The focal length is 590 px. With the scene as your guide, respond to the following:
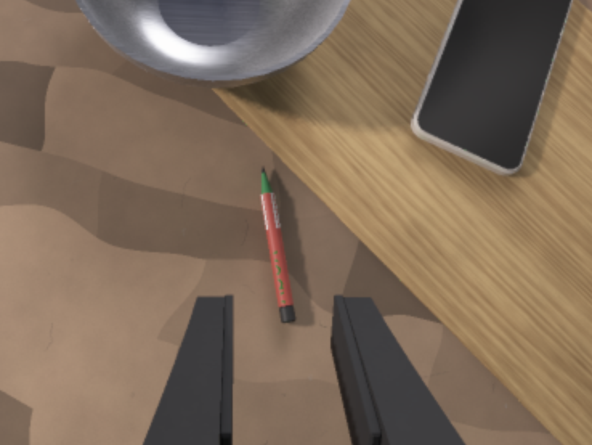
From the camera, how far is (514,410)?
0.352 meters

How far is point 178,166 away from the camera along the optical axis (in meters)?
0.345

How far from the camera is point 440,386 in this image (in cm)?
34.7

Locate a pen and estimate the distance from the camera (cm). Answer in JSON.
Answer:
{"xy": [276, 251], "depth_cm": 33.7}

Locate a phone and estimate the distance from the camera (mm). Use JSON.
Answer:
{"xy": [493, 65], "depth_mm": 388}

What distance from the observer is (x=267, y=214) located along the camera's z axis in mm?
341

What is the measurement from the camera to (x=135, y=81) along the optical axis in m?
0.351

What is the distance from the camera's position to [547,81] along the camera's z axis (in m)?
0.394

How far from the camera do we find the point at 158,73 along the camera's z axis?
0.979 ft
